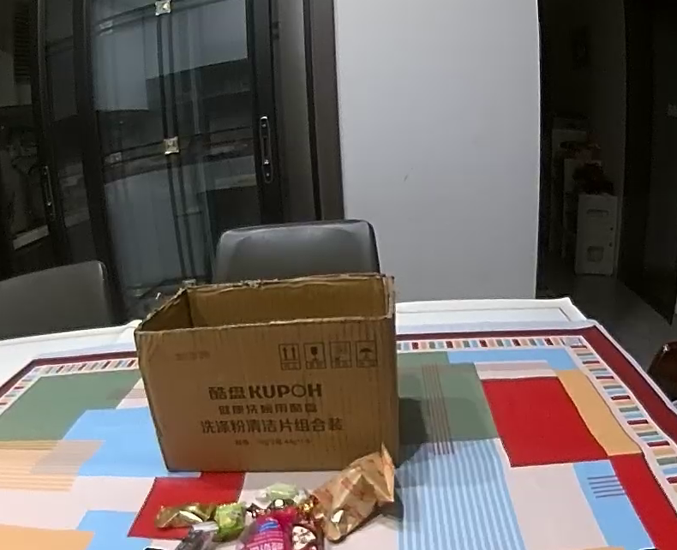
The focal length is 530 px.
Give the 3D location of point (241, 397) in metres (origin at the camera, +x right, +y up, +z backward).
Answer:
(-0.087, -0.105, -0.452)

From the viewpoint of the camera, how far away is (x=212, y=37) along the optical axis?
162.2cm

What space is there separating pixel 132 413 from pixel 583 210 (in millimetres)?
3460

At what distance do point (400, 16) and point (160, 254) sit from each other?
3.718 ft

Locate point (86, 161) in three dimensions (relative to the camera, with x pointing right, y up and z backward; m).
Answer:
(-0.920, 0.456, -1.769)

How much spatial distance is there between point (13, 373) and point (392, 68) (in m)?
1.25

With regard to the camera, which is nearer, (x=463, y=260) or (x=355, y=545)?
(x=355, y=545)

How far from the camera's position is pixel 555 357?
0.67m

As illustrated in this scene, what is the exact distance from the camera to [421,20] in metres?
1.43

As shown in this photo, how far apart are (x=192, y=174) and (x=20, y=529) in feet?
4.85

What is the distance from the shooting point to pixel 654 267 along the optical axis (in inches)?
113.49

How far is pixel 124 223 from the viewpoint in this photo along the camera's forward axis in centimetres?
184.2

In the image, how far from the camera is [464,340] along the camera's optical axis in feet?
2.46

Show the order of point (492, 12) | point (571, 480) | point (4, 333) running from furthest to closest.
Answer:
1. point (492, 12)
2. point (4, 333)
3. point (571, 480)

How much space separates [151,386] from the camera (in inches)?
18.07

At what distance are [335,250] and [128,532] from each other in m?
0.83

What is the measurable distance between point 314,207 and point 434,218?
15.17 inches

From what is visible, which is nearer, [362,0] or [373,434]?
[373,434]

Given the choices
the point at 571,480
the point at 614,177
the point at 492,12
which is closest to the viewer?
the point at 571,480

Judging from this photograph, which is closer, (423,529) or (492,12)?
(423,529)

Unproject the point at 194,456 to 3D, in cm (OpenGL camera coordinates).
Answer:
(-14.3, -16.8, -47.6)

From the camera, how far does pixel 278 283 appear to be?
57.7cm

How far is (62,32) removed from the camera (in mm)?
1674
